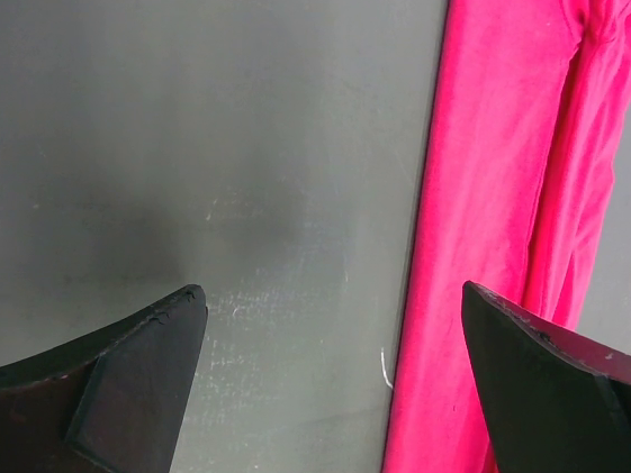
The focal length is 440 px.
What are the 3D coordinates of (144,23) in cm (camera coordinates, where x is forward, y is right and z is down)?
(13.8, -5.4, -6.7)

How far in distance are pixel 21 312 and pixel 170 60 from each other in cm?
9.1

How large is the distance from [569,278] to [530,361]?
0.268m

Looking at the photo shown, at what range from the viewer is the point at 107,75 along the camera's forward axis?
0.442 feet

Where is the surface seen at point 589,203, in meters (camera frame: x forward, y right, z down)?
(0.323, 0.207, -0.025)

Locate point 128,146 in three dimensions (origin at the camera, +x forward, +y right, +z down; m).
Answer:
(0.141, -0.060, -0.029)

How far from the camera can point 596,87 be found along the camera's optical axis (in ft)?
0.918

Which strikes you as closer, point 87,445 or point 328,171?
point 87,445

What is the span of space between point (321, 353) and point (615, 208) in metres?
0.321

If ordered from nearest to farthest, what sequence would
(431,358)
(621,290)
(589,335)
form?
(431,358) < (589,335) < (621,290)

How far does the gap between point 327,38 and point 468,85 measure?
0.282ft

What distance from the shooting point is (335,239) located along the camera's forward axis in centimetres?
19.7

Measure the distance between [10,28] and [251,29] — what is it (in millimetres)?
73

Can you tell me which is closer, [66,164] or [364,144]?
[66,164]

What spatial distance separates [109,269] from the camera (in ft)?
0.473

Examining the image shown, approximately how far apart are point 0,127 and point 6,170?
0.012 metres

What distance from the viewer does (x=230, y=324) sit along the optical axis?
0.568 ft

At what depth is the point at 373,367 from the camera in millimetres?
225

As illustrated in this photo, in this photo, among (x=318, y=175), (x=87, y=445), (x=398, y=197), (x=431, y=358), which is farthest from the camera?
(x=431, y=358)

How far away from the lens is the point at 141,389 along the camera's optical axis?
10.1 cm

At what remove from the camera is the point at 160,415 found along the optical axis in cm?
11.2

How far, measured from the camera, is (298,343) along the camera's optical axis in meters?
0.194

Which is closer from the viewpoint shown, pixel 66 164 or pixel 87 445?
pixel 87 445
